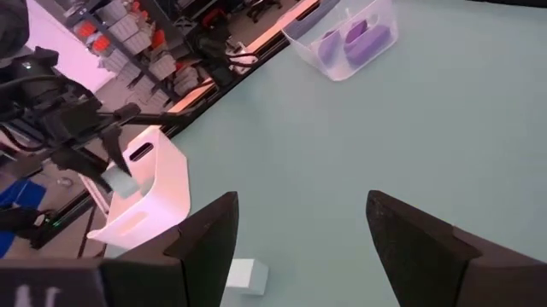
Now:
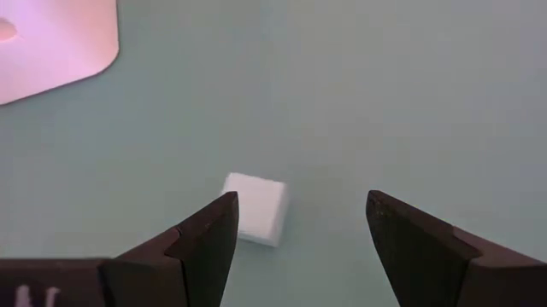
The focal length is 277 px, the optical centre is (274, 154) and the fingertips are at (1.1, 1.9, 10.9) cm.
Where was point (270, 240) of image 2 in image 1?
[255, 290]
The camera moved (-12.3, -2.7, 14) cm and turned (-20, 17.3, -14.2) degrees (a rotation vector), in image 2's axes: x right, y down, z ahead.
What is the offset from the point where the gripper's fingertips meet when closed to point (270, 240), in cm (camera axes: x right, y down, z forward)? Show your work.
In image 1: (255, 290)
Lens distortion: small
With the camera's turn undone = (255, 290) rotated by (20, -17.3, 14.2) degrees = (151, 172)
Shift in x = 151 − 270 = -119 px
Pixels from centre = 151 − 274 = -123 px
Depth = (focal length × move right − pixels from centre × move ahead) / shift = (277 × (-12.3) − (-123) × 14) / (-119) = (-3407.1 − (-1722)) / (-119) = -1685.1 / (-119) = 14.2 cm
Right of the camera = (x − centre x) × depth / focal length = (270 − 274) × 14.2 / 277 = -0.2 cm
Down from the camera = (y − centre y) × depth / focal length = (240 − 154) × 14.2 / 277 = 4.4 cm
Offset = (right, down, depth) − fingertips = (-0.2, 4.4, 14.2) − (1.1, 1.9, 10.9) = (-1.3, 2.5, 3.3) cm
Between the fingers? no
